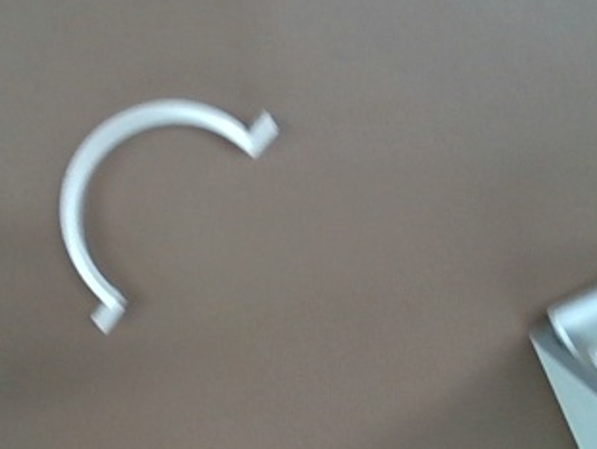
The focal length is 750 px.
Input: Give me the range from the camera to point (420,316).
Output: 59 centimeters
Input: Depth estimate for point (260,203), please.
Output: 56 centimeters
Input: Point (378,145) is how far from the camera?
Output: 56 centimeters
